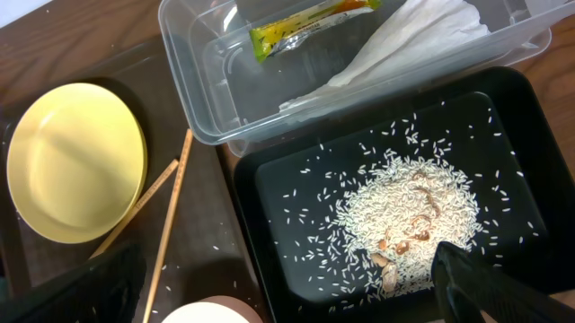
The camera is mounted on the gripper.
Question: I want to point straight at the white napkin near (432, 25). In my camera view, up or down?
Answer: up

Question: In this picture, the plate near (76, 167) is left of the gripper or right?
Answer: left

Question: Are my finger tips less than 40 cm off from the tray near (491, 94)? True or false?
Answer: True.

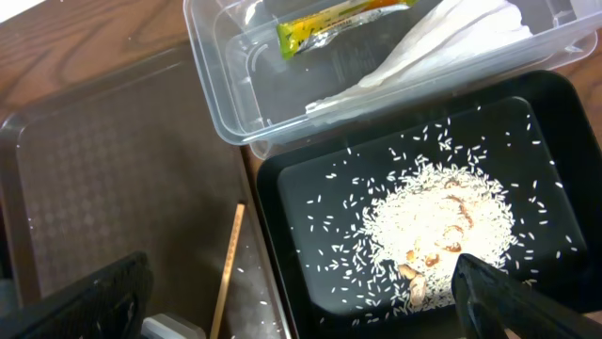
Question: I want to point straight at the white napkin near (467, 27). In my camera view, up or down?
Answer: up

Question: In this picture, the white napkin near (467, 27) is left of the gripper or right?
Answer: right

Question: Are my finger tips less than 60 cm off from the tray near (487, 117)? True or false?
Answer: True.

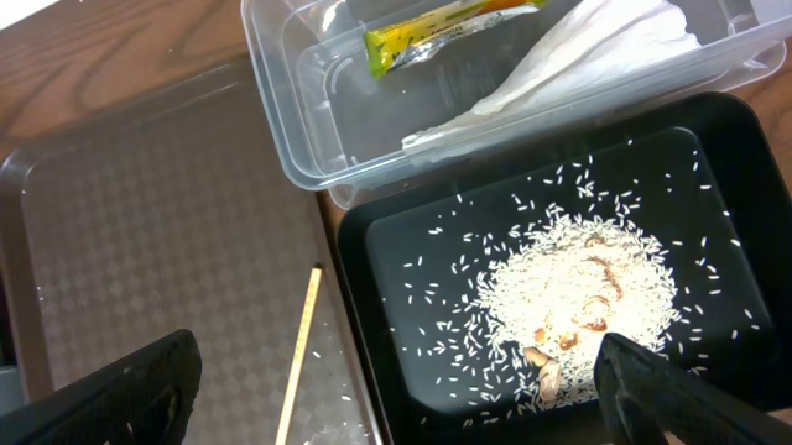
Question: I want to point straight at the white napkin near (614, 36). In my camera view, up or down?
Answer: up

Question: In this picture, the white napkin near (614, 36) is left of the gripper or right?
Answer: right

Question: Are my finger tips less than 10 cm off from the tray near (702, 130)? True or false?
Answer: False.

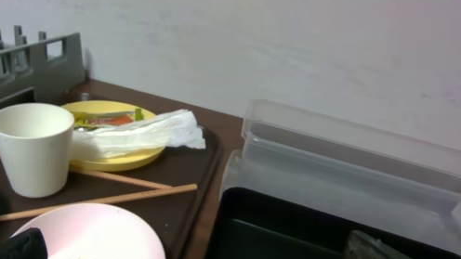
Question: In this picture, the white napkin near (171, 130) is left of the gripper or right?
Answer: left

Question: Are my finger tips less than 45 cm off from the tray near (184, 166)? True or false?
Answer: True.

